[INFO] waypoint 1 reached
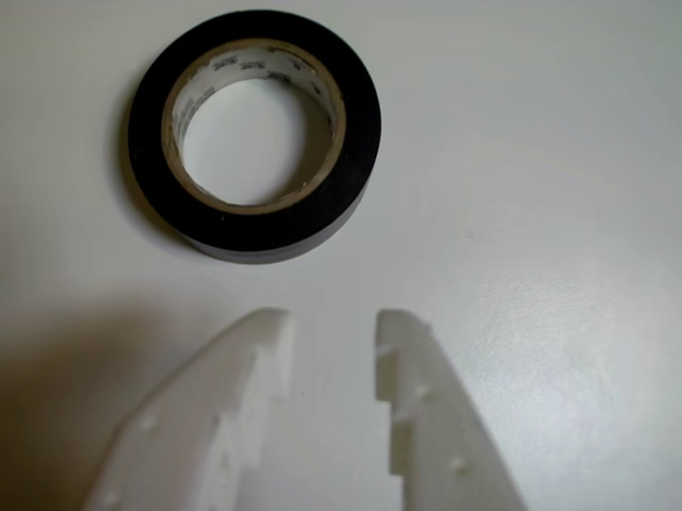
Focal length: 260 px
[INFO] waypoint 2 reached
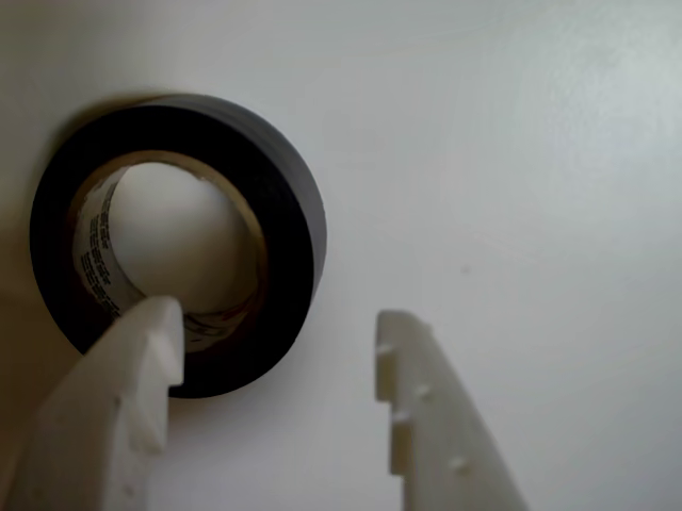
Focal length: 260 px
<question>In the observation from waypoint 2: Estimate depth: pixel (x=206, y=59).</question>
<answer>11.1 cm.</answer>
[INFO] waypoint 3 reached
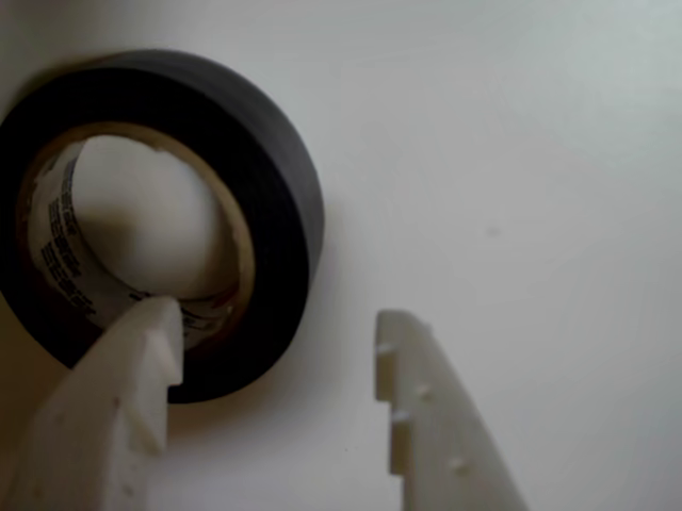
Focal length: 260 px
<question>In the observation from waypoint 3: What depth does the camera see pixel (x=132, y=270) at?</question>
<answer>13.1 cm.</answer>
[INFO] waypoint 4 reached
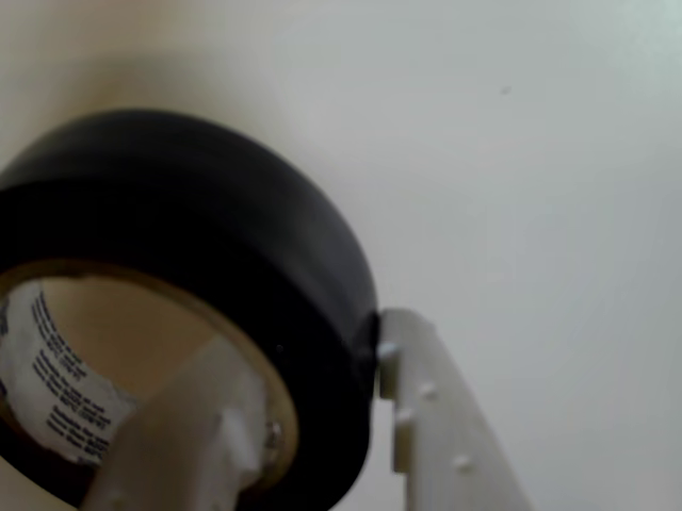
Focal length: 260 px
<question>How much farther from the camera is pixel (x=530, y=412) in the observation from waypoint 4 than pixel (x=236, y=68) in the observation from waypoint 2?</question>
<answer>5.2 cm.</answer>
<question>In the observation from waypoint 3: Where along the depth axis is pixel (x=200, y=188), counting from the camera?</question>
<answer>12.0 cm.</answer>
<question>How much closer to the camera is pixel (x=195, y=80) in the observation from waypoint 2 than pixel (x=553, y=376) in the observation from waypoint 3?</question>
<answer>2.8 cm.</answer>
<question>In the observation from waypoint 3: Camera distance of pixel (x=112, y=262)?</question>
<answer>13.0 cm.</answer>
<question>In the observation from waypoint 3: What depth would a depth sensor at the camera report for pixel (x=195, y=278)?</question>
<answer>13.1 cm.</answer>
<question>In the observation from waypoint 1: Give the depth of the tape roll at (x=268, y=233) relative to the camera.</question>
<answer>14.2 cm.</answer>
